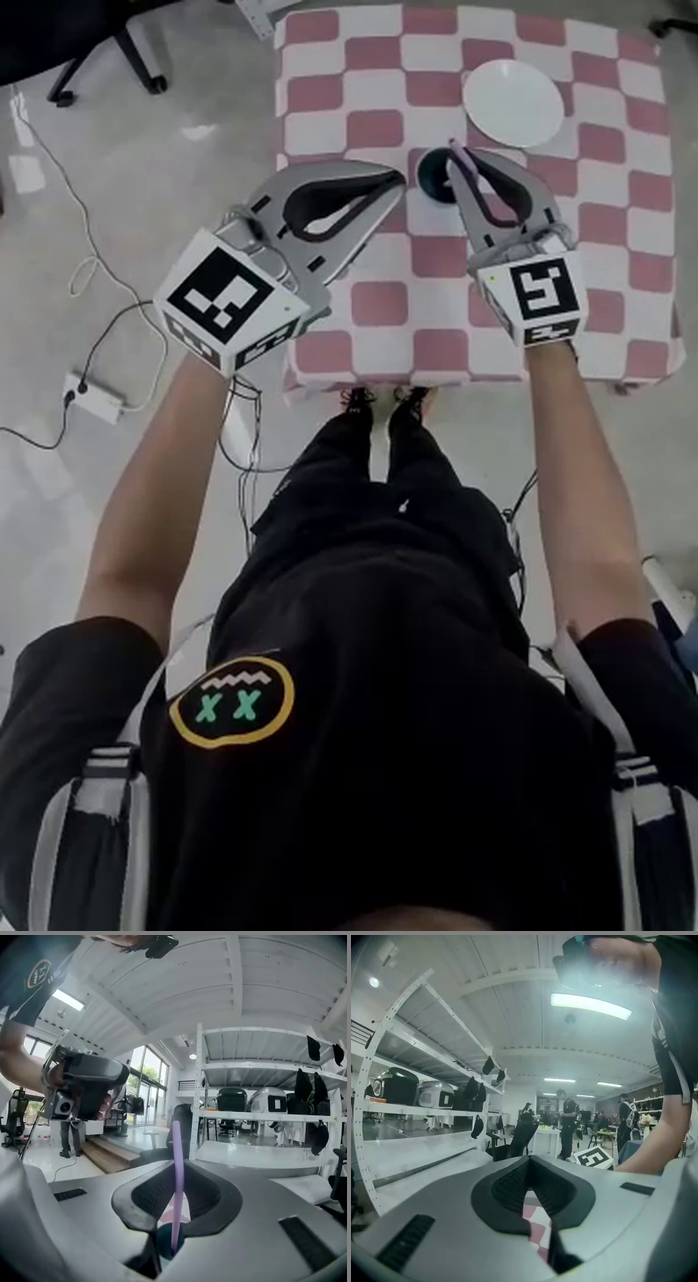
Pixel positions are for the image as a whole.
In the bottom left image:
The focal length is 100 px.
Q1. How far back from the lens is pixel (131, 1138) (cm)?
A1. Roughly 267.2 cm from the viewpoint.

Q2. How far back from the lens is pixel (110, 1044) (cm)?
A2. Roughly 250.8 cm from the viewpoint.

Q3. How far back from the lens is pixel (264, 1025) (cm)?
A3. Roughly 105.5 cm from the viewpoint.

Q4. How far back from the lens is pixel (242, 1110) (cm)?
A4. Roughly 81.8 cm from the viewpoint.

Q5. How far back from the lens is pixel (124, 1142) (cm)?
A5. Roughly 231.5 cm from the viewpoint.

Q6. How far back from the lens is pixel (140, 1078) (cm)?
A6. Roughly 480.9 cm from the viewpoint.

